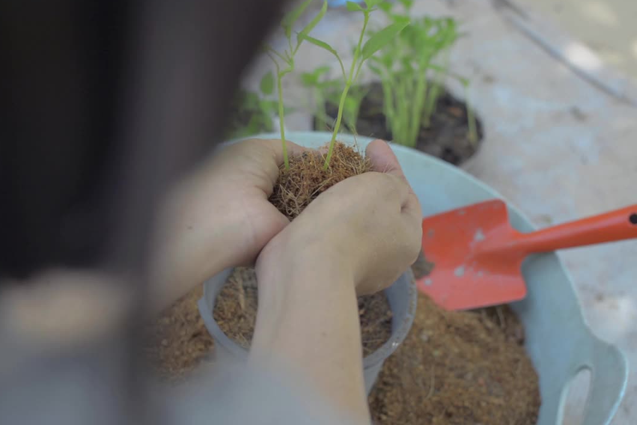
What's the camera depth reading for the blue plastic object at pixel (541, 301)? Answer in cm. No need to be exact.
61

